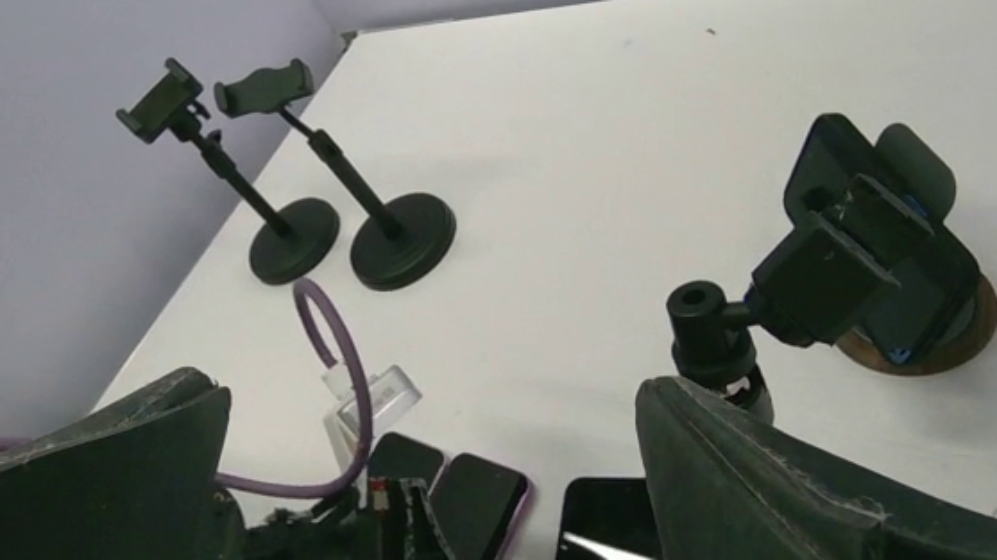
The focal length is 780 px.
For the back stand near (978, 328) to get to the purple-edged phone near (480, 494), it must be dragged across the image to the left.
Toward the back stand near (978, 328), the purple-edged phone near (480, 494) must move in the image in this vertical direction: up.
